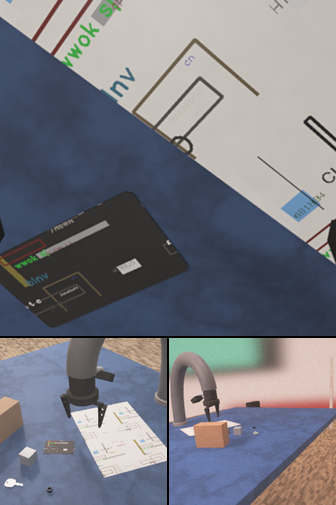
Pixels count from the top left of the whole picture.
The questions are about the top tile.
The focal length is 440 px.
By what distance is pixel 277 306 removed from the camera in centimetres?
22.7

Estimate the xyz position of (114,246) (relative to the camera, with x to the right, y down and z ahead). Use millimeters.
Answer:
(-25, 37, 206)

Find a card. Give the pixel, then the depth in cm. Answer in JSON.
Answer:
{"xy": [88, 261], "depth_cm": 21.1}

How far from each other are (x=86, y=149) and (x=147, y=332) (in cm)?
11.6

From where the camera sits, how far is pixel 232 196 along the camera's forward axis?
0.628 feet

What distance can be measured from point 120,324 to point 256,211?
101 mm

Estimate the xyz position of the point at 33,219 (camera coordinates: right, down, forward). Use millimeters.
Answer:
(-60, 23, 200)

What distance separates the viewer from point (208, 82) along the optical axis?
0.16m

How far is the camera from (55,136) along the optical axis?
0.583 feet

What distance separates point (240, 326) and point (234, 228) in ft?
0.22

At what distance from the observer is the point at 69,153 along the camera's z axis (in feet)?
0.60

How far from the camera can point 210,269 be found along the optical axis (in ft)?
0.70

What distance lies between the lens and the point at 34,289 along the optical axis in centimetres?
22.1

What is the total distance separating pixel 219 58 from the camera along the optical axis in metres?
0.16
